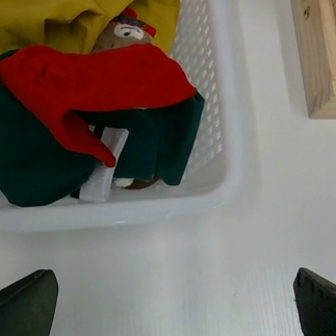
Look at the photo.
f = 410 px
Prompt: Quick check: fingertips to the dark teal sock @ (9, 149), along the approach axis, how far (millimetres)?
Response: Around 167 mm.

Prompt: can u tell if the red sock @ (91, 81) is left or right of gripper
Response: Left.

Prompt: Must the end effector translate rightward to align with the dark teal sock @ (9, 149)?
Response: No.

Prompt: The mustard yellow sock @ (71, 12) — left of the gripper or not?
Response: Yes.

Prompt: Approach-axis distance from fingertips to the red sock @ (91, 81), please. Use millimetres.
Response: Around 175 mm.

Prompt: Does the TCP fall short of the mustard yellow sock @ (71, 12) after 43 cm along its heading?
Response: No.

